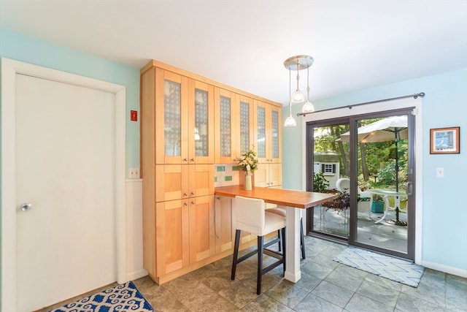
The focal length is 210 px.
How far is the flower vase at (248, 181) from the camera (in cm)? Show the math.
Edges: (248, 173), (248, 190)
Actual size ≈ 24.9 cm
Size in pixels = 190 - 173 = 17 px
Depth = focal length · actual size / size in pixels = 210 · 24.9 / 17 = 307.6 cm
